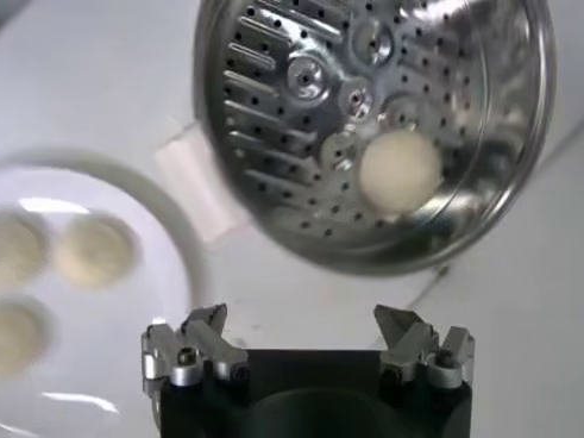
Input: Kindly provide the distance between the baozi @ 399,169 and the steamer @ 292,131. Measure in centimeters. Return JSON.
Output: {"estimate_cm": 10.0}
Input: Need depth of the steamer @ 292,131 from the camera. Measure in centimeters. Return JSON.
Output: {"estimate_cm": 35.4}
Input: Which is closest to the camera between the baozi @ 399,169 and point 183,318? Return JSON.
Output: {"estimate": "baozi @ 399,169"}
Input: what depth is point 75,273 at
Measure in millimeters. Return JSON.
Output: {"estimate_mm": 457}
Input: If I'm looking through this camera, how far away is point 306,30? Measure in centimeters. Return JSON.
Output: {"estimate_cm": 34.4}
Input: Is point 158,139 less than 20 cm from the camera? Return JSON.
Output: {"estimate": false}
